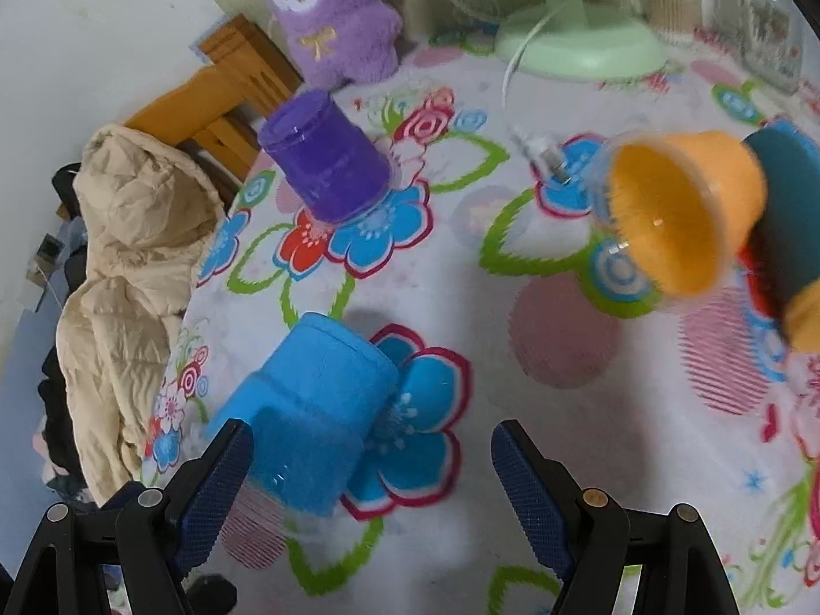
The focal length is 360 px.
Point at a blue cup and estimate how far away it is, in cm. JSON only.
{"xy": [311, 405], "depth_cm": 13.3}
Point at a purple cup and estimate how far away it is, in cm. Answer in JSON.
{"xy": [331, 162], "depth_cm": 19.6}
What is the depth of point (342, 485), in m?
0.143
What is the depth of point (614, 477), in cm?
11.1
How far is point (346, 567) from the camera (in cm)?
14.7
